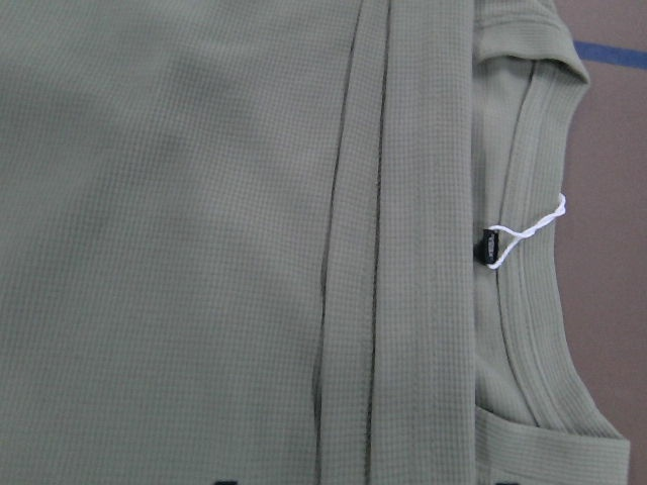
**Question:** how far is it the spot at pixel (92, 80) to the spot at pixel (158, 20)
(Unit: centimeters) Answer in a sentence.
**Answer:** The estimated distance from the spot at pixel (158, 20) to the spot at pixel (92, 80) is 3.7 cm.

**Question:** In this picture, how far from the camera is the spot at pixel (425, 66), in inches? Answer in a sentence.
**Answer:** The distance between the lens and the spot at pixel (425, 66) is 8.1 in.

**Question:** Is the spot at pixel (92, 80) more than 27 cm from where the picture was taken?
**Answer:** No

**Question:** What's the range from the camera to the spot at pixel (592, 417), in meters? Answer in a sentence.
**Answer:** The estimated depth of the spot at pixel (592, 417) from the camera is 0.182 m.

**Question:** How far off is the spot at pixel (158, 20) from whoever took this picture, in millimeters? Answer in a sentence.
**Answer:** The camera is separated from the spot at pixel (158, 20) by 194 mm.

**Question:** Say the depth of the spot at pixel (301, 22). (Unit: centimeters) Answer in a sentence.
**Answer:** From the viewpoint of this photo, the spot at pixel (301, 22) is 20.5 cm away.

